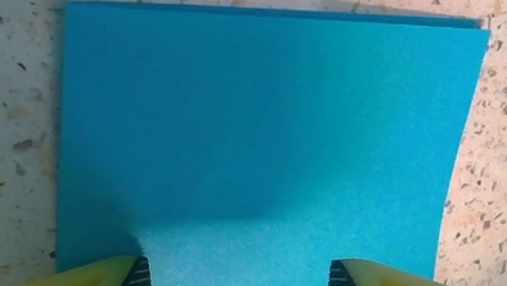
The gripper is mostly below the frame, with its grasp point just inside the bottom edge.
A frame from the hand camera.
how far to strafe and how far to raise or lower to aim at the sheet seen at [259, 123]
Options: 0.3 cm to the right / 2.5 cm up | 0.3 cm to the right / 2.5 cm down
0.3 cm to the right / 2.5 cm up
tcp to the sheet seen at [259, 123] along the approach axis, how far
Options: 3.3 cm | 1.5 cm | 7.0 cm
1.5 cm
